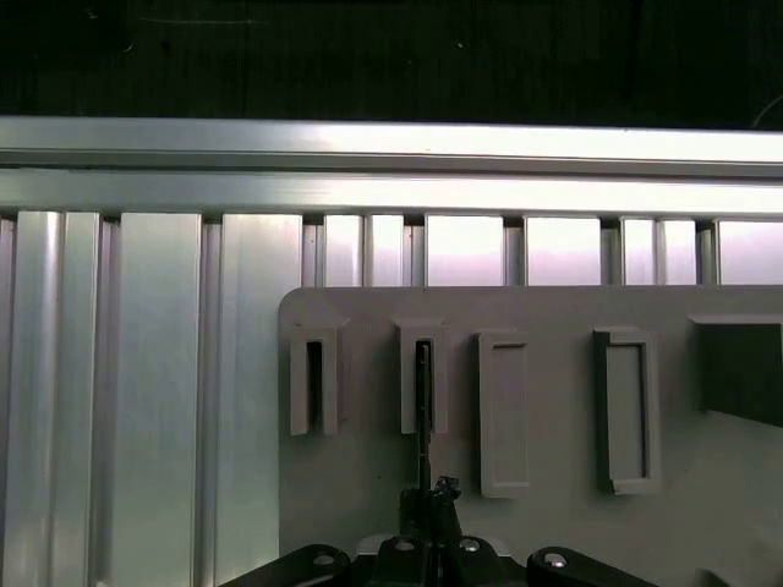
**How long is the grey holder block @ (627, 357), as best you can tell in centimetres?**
Roughly 5.9 cm

